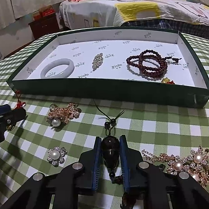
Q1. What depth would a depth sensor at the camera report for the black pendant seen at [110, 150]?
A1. Looks like 4.3 inches.

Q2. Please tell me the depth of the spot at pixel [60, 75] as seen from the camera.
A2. Looks like 8.4 inches.

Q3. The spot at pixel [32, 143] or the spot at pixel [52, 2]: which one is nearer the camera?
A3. I'd say the spot at pixel [32, 143].

